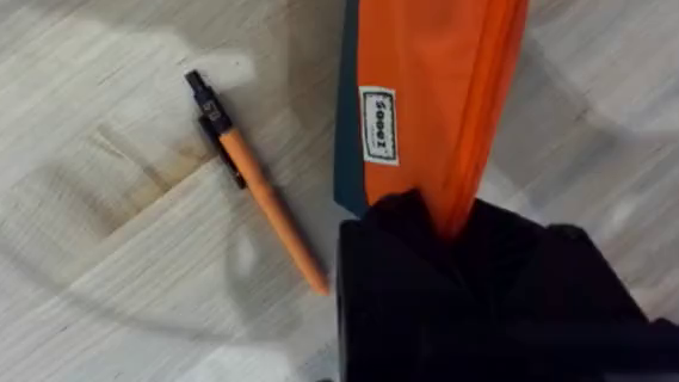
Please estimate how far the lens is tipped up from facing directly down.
approximately 23 deg
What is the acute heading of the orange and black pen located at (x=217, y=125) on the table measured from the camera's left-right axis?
approximately 63 deg
